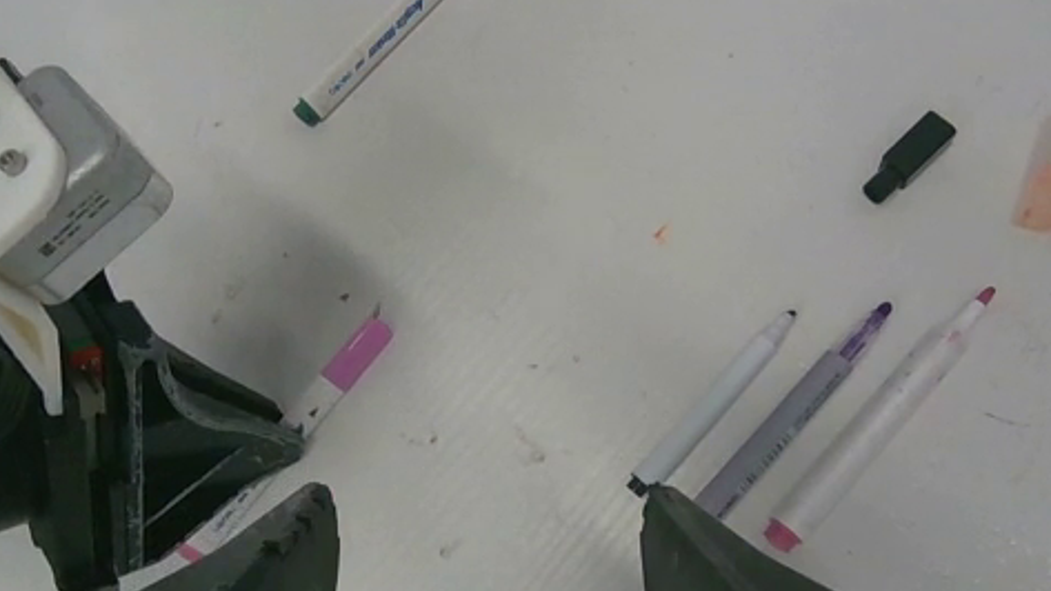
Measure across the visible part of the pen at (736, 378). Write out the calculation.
Actual size ~ 8.5 cm
Endpoints: (635, 492), (795, 313)
Size in the image = sqrt((795 - 635)**2 + (492 - 313)**2) = 240 px
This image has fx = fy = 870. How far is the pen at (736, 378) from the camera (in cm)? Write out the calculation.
Depth = focal length * actual size / size in the image = 870 * 8.5 / 240 = 30.8 cm
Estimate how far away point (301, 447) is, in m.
0.34
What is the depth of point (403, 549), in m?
0.33
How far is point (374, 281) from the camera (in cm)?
35.5
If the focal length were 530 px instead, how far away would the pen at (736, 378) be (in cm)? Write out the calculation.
Depth = focal length * actual size / size in the image = 530 * 8.5 / 240 = 18.8 cm
